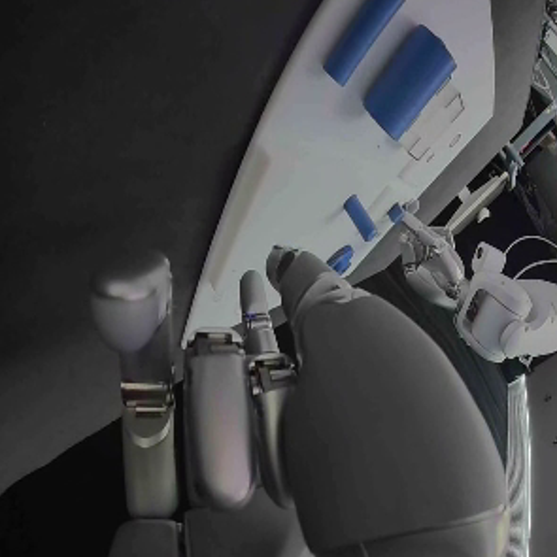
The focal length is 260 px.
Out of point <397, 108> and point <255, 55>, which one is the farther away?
Point <397, 108>, I'd say.

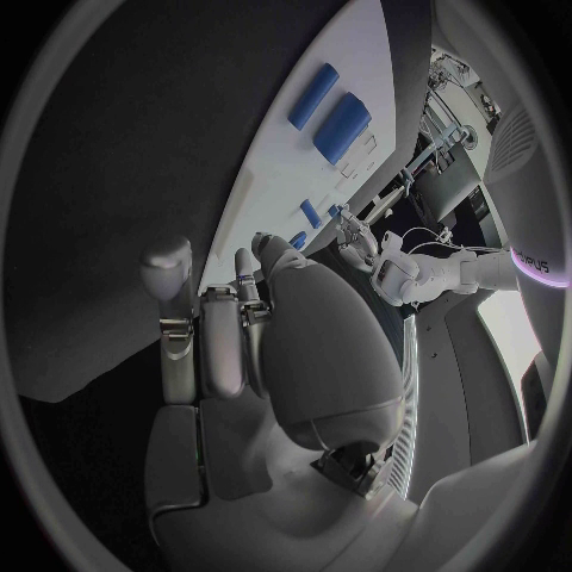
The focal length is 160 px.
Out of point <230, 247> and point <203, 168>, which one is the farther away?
Point <230, 247>, I'd say.

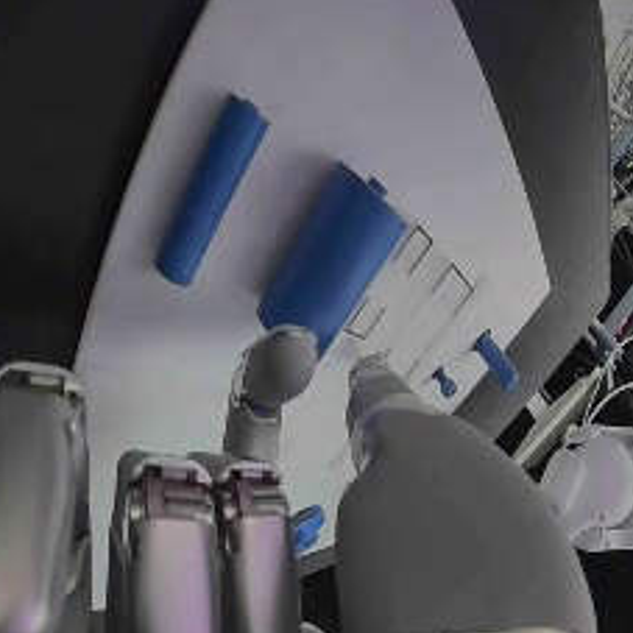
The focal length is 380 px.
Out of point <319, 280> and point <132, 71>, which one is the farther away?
Point <319, 280>, I'd say.

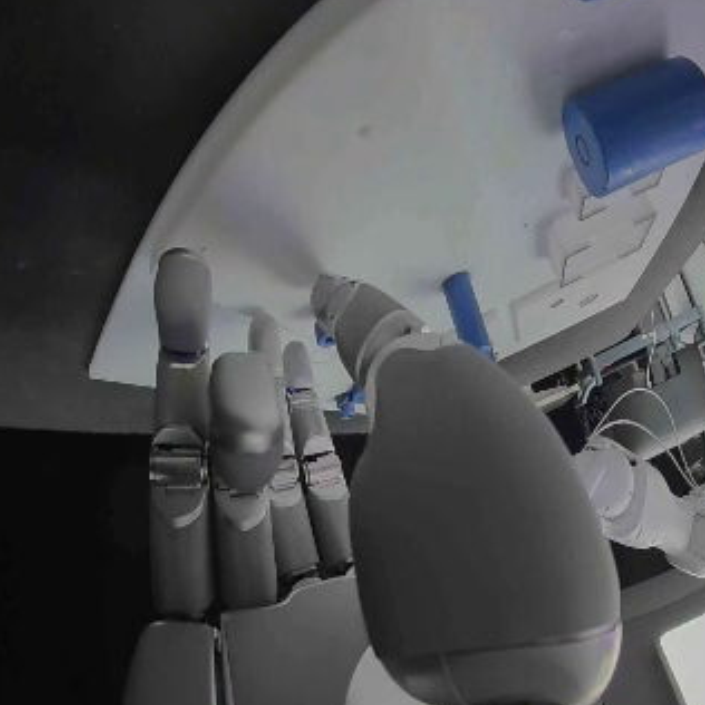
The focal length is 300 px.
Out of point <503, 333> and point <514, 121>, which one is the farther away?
Point <503, 333>, I'd say.

